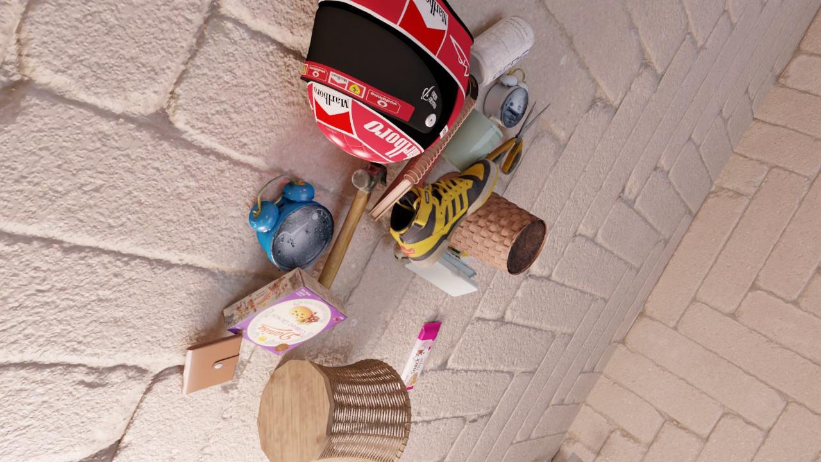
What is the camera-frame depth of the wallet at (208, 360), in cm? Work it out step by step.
Edges: (241, 334), (183, 393)
Real span parallel to the image plane ≈ 13.0 cm
Span in pixels = √((241 - 183)² + (393 - 334)²) = 83 px
Focal length ≈ 590 px
Distance from the camera = focal length · real span / span in pixels = 590 · 13.0 / 83 = 92.4 cm
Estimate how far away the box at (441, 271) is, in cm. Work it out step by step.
Edges: (406, 263), (477, 289)
Real span parallel to the image plane ≈ 15.9 cm
Span in pixels = √((477 - 406)² + (289 - 263)²) = 76 px
Distance from the camera = focal length · real span / span in pixels = 590 · 15.9 / 76 = 123.4 cm
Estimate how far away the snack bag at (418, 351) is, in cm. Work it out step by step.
Edges: (435, 321), (406, 389)
Real span parallel to the image plane ≈ 17.8 cm
Span in pixels = √((435 - 406)² + (389 - 321)²) = 74 px
Distance from the camera = focal length · real span / span in pixels = 590 · 17.8 / 74 = 141.9 cm
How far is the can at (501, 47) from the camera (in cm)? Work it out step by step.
Edges: (469, 72), (531, 27)
Real span parallel to the image plane ≈ 13.7 cm
Span in pixels = √((531 - 469)² + (72 - 27)²) = 77 px
Distance from the camera = focal length · real span / span in pixels = 590 · 13.7 / 77 = 105.0 cm
